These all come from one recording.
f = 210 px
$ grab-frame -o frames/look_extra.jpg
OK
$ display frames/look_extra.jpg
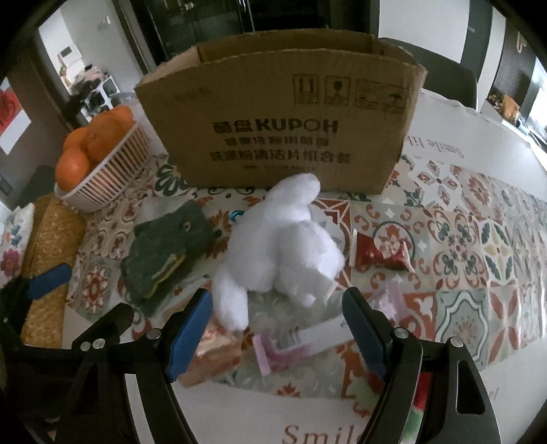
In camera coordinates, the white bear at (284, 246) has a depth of 14.3 cm.
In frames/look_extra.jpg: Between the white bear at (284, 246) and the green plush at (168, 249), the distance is 12.3 cm.
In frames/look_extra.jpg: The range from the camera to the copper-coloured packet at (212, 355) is 13.9 cm.
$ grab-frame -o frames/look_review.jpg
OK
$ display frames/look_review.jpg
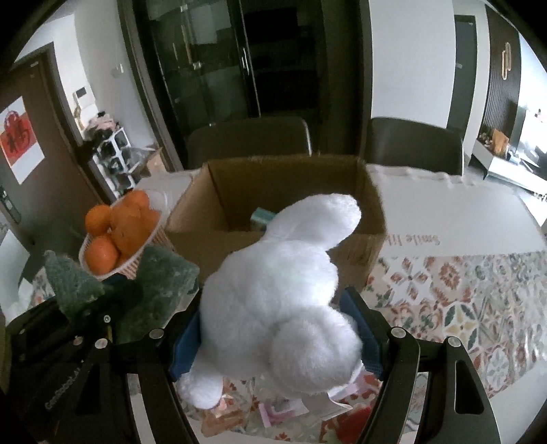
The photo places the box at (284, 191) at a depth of 31.9 cm.
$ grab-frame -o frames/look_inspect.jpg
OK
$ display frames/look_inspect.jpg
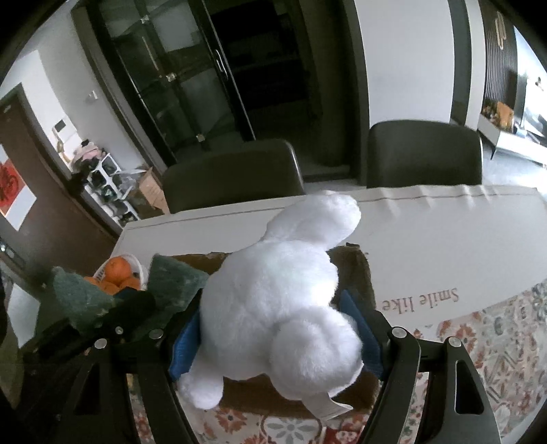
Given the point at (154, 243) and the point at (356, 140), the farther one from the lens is the point at (356, 140).
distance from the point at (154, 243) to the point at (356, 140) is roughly 130.0 cm
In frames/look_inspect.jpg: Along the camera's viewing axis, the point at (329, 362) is 6.4 cm out.
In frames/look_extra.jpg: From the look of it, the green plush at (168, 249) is 19.0 cm from the camera.
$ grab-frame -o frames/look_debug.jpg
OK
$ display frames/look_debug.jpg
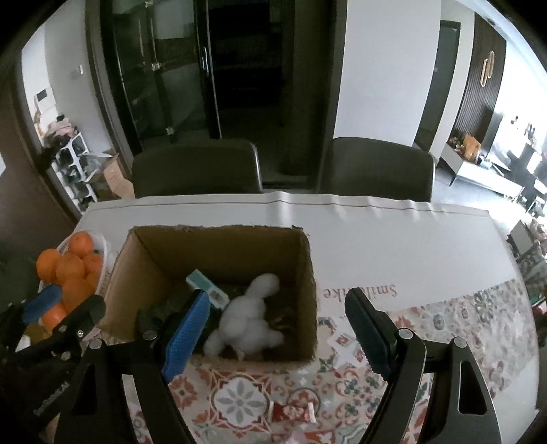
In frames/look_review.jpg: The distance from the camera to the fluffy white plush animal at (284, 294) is 8.1 cm.
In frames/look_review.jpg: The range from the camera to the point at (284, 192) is 32.0 cm.
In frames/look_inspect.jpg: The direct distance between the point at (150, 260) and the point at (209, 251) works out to 17.9 cm.
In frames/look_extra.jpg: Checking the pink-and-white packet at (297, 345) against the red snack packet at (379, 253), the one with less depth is the pink-and-white packet.
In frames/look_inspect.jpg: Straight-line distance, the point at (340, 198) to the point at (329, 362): 7.9 cm.
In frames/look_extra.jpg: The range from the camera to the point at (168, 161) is 28.9 cm.
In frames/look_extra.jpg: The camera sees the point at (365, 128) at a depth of 13.8 cm.
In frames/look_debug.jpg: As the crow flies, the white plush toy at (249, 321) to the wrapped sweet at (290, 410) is 14.5 cm.
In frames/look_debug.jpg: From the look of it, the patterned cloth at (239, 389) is 24.4 cm from the camera.
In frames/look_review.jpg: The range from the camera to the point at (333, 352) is 6.6 cm.
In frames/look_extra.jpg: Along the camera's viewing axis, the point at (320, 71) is 10.3 cm out.
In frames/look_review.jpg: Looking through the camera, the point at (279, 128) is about 50.6 cm away.
